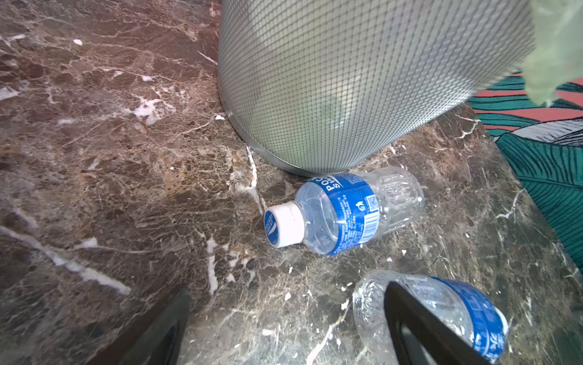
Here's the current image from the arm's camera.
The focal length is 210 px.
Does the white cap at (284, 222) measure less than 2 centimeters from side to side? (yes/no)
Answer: No.
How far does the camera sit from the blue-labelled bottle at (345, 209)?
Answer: 157 millimeters.
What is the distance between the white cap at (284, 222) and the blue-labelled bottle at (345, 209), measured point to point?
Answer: 47 millimeters.
